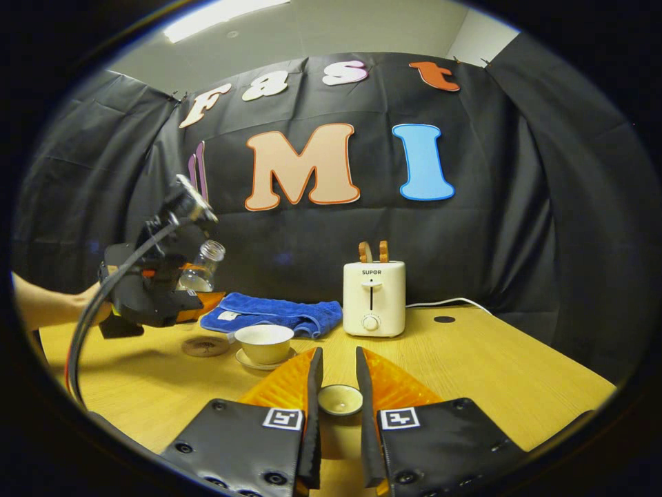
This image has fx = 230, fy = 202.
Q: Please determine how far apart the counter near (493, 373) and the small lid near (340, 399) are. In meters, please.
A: 0.25m
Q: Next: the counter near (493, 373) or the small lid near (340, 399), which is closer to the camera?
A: The small lid
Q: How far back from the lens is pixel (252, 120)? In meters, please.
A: 0.69m
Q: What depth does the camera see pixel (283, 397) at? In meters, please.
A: 0.07m
